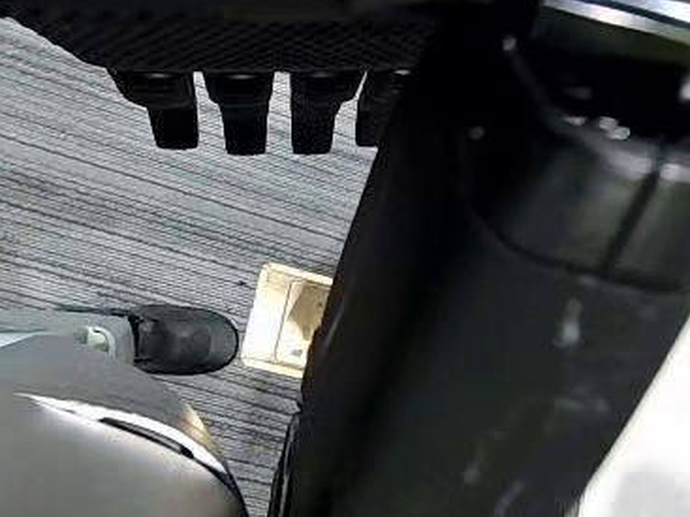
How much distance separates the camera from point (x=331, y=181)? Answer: about 64.3 centimeters
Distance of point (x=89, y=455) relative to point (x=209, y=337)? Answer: about 50.3 centimeters
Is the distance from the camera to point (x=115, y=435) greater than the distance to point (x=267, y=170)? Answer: no
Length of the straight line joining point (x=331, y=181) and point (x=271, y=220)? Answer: about 8.4 centimeters
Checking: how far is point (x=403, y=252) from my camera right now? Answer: about 5.4 centimeters
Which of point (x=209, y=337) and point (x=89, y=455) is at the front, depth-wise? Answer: point (x=89, y=455)
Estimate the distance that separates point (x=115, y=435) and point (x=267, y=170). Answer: about 55.0 centimeters
